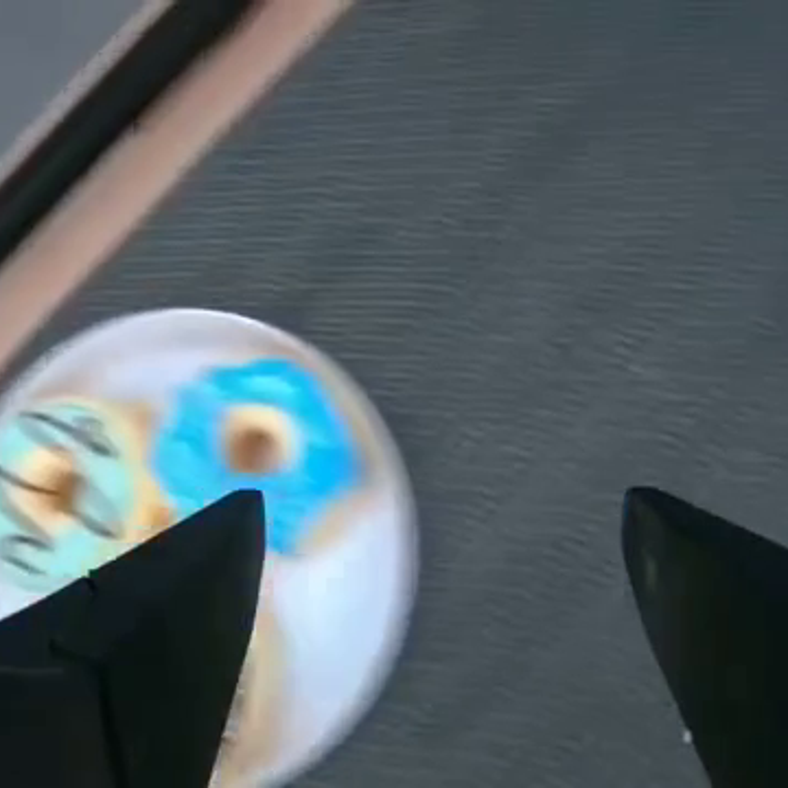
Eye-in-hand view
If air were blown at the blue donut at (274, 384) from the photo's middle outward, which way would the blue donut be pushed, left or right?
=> left
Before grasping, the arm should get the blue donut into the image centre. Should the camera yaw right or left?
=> left
